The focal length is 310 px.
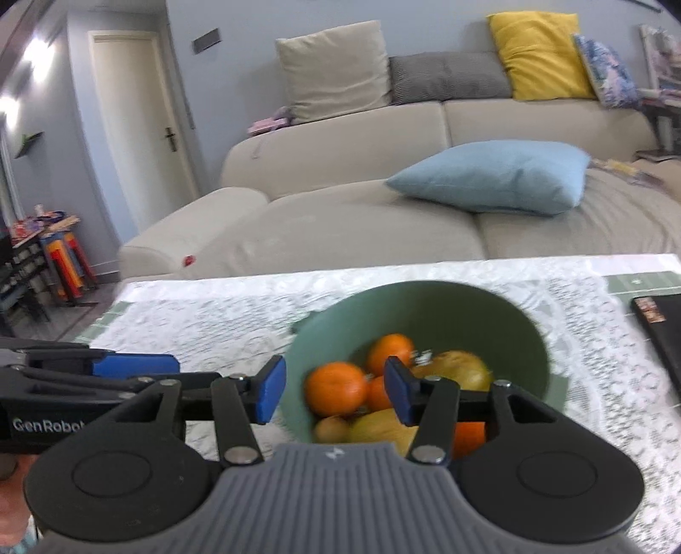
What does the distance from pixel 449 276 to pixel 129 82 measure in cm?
300.4

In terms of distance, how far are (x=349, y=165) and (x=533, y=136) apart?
72.6 cm

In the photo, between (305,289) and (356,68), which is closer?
(305,289)

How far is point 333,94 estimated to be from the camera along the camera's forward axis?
113.2cm

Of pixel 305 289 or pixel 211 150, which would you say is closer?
pixel 305 289

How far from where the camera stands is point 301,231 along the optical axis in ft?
2.40

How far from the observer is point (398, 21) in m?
0.98

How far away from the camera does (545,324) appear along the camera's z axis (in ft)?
1.01

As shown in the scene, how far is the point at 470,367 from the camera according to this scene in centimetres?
20.7

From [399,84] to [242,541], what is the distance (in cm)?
134.5

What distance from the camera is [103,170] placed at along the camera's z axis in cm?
180.3

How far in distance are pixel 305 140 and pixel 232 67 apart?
63.3 centimetres

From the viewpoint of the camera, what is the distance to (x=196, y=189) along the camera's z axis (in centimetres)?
287.0

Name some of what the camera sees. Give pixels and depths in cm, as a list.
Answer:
- oranges [336,388]: 23.5 cm
- pale blue cushion [494,177]: 56.0 cm
- yellow cushion [541,56]: 78.3 cm

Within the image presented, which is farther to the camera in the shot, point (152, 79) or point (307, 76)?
point (152, 79)

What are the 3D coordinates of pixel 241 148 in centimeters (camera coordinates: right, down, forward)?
(-42.5, -62.6, 130.8)

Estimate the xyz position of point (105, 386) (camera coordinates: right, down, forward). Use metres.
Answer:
(-0.085, 0.037, 0.091)

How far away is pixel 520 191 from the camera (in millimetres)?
528
